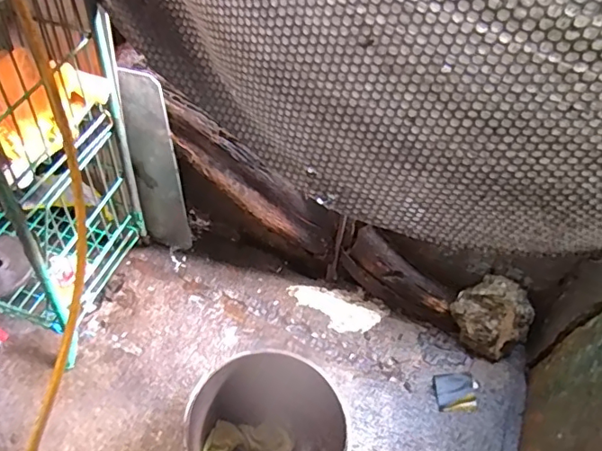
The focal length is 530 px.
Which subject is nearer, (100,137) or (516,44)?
(516,44)

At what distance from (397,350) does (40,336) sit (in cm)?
72.0

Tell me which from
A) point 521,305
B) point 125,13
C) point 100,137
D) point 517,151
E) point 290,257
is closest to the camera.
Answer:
point 517,151

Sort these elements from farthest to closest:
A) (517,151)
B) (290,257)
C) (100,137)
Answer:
(290,257), (100,137), (517,151)

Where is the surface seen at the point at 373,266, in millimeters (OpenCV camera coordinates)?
(142, 80, 1062)

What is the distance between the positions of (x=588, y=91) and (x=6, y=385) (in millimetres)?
1033

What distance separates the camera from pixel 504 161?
0.533 metres

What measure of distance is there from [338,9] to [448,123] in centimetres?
14.9

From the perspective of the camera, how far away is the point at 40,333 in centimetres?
105.2

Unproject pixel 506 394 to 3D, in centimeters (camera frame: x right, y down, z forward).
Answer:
(38.9, 32.3, 104.4)

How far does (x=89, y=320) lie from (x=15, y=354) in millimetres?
149

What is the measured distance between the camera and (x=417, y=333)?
3.633ft

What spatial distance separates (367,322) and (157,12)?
0.717 m

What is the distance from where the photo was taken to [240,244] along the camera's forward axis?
1.224m

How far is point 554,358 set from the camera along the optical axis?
0.991 metres

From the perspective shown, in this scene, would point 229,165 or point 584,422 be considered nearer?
point 584,422

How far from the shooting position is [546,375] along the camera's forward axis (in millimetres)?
998

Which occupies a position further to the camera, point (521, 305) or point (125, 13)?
point (521, 305)

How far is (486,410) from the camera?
1.020 m

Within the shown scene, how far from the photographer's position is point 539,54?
427 millimetres

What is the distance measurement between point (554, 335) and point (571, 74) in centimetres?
70.8

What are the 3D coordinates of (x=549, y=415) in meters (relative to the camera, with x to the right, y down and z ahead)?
(0.413, 0.318, 0.920)

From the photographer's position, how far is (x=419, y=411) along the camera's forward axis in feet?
3.316
